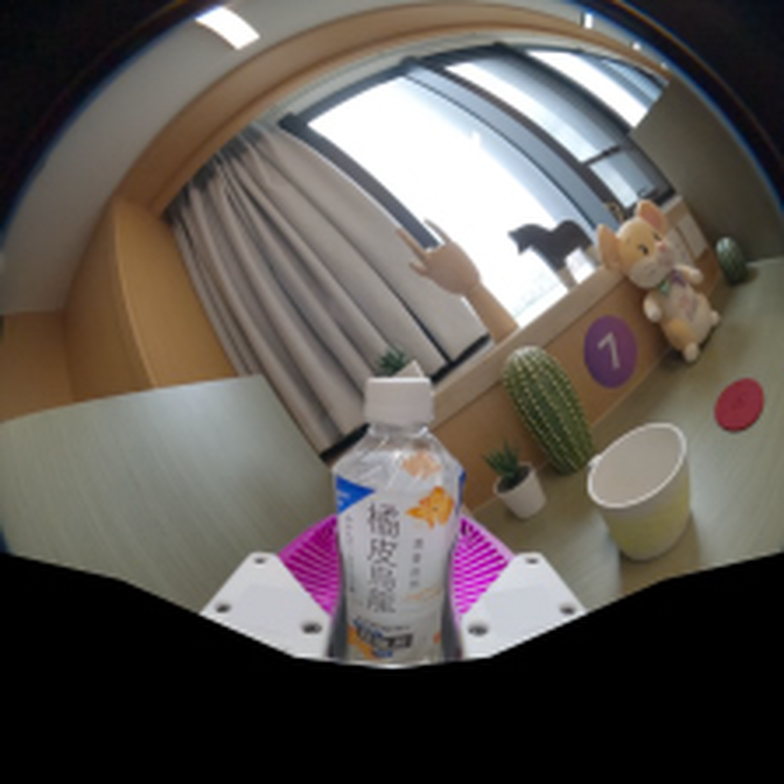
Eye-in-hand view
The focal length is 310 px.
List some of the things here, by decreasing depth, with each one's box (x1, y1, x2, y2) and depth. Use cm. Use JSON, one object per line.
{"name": "gray curtain", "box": [168, 126, 486, 452], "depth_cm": 75.5}
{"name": "wooden hand model", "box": [399, 220, 518, 343], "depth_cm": 51.8}
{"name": "small potted succulent", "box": [374, 346, 424, 378], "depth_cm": 47.1}
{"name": "black horse figurine", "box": [511, 220, 595, 287], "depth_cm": 46.3}
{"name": "purple round sign", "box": [584, 315, 637, 388], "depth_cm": 40.0}
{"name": "green cactus", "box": [504, 346, 595, 472], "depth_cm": 34.3}
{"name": "small potted succulent", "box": [483, 441, 546, 518], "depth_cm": 34.2}

